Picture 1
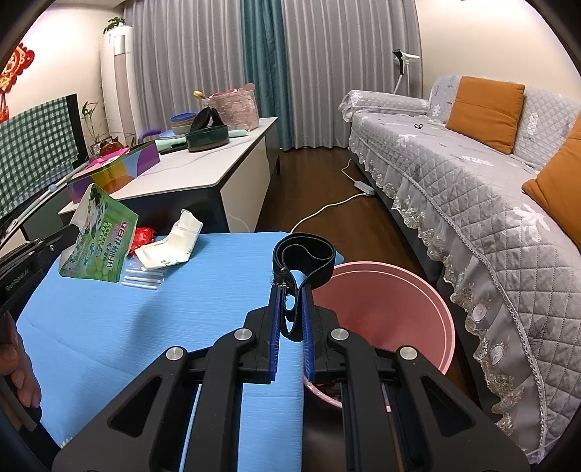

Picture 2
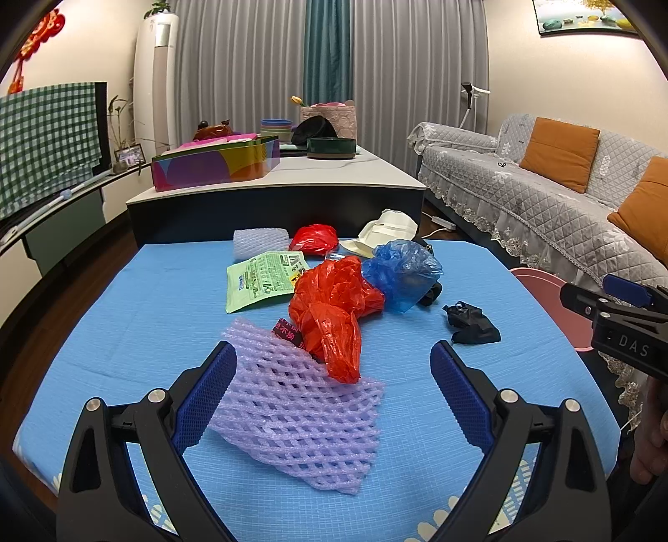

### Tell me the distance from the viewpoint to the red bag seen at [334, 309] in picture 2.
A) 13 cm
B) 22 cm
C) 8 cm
B

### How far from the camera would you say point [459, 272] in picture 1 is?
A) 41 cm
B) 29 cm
A

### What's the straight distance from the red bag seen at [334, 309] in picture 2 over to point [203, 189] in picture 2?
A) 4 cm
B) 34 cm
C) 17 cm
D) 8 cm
B

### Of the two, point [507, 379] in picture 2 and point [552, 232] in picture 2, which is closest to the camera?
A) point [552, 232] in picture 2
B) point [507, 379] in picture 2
B

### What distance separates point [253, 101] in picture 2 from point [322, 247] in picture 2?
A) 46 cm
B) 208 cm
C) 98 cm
B

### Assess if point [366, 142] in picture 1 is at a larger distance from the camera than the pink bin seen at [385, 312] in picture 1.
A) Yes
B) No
A

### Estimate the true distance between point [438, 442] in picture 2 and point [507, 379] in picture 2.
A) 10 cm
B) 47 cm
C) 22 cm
A

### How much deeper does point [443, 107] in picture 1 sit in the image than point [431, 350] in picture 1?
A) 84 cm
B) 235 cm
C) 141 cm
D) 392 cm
A

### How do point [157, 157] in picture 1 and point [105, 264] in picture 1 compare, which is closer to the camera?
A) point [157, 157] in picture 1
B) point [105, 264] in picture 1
B

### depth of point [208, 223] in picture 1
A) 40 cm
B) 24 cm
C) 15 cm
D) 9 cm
A

